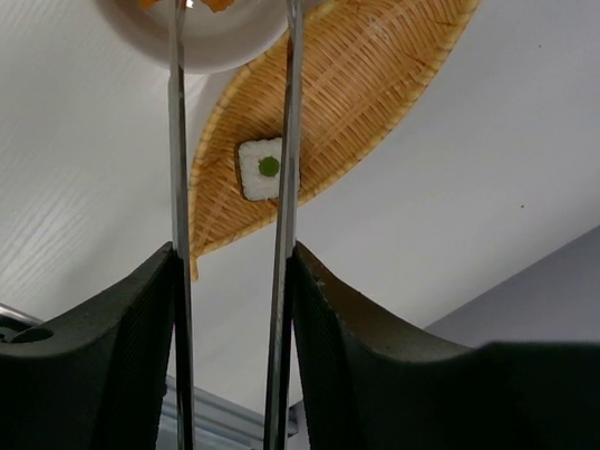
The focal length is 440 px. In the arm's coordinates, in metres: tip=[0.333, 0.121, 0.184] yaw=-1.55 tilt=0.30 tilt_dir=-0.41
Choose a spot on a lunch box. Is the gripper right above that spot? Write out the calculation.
Lunch box: pixel (221, 49)
Going straight down, the gripper lands at: (202, 72)
Gap right in the image ≈ 0.009 m
Gap up in the image ≈ 0.028 m
Image right, in the arm's axes = (cos(yaw), sin(yaw)) = (cos(-1.55), sin(-1.55)) = (0.021, -1.000)
Image up, in the arm's axes = (-sin(yaw), cos(yaw)) = (1.000, 0.021)
Move = gap right × image right + gap up × image up = 0.009 × (0.021, -1.000) + 0.028 × (1.000, 0.021) = (0.028, -0.008) m
Target = tip + move = (0.333, 0.121) + (0.028, -0.008) = (0.361, 0.113) m
Length of the move = √(0.028² + (-0.008)²) = 0.029 m
Lined up (within 0.02 m)? 0.029 ≥ 0.02, so no
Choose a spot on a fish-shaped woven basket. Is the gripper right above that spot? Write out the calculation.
Fish-shaped woven basket: pixel (377, 60)
Going straight down, the gripper lands at: (202, 72)
Gap right in the image ≈ 0.112 m
Gap up in the image ≈ 0.011 m
Image right, in the arm's axes = (cos(yaw), sin(yaw)) = (cos(-1.55), sin(-1.55)) = (0.021, -1.000)
Image up, in the arm's axes = (-sin(yaw), cos(yaw)) = (1.000, 0.021)
Move = gap right × image right + gap up × image up = 0.112 × (0.021, -1.000) + 0.011 × (1.000, 0.021) = (0.013, -0.112) m
Target = tip + move = (0.333, 0.121) + (0.013, -0.112) = (0.346, 0.009) m
Length of the move = √(0.013² + (-0.112)²) = 0.113 m
Lined up (within 0.02 m)? 0.113 ≥ 0.02, so no
